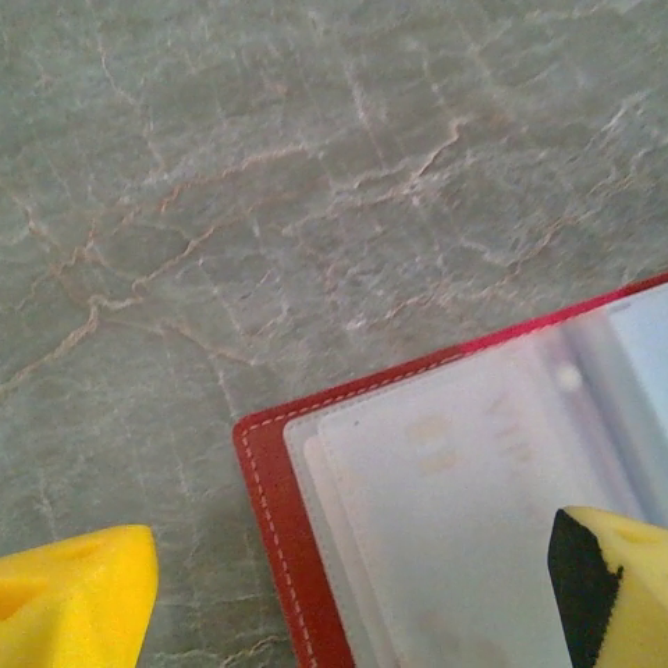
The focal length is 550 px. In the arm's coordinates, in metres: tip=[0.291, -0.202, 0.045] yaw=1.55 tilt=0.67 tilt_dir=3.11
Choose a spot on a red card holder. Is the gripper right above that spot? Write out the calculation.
Red card holder: at (297, 564)
Going straight down, the gripper lands at: (351, 517)
Gap right in the picture ≈ -0.013 m
Gap up in the picture ≈ -0.010 m
Picture right, in the arm's axes = (cos(yaw), sin(yaw)) = (cos(1.55), sin(1.55)) = (0.021, 1.000)
Picture up, in the arm's axes = (-sin(yaw), cos(yaw)) = (-1.000, 0.021)
Move = gap right × picture right + gap up × picture up = -0.013 × (0.021, 1.000) + (-0.010) × (-1.000, 0.021) = (0.010, -0.013) m
Target = tip + move = (0.291, -0.202) + (0.010, -0.013) = (0.301, -0.215) m
Length of the move = √(0.010² + (-0.013)²) = 0.016 m
Lined up (within 0.02 m)? 0.016 < 0.02, so yes
